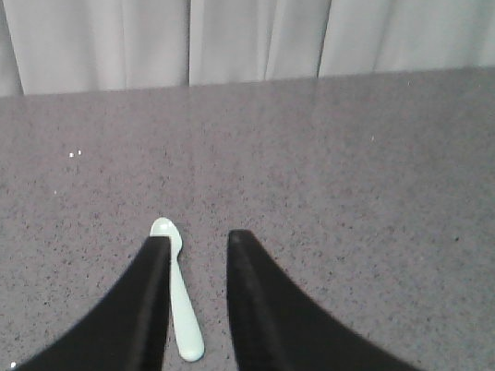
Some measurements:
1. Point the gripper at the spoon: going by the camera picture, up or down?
down
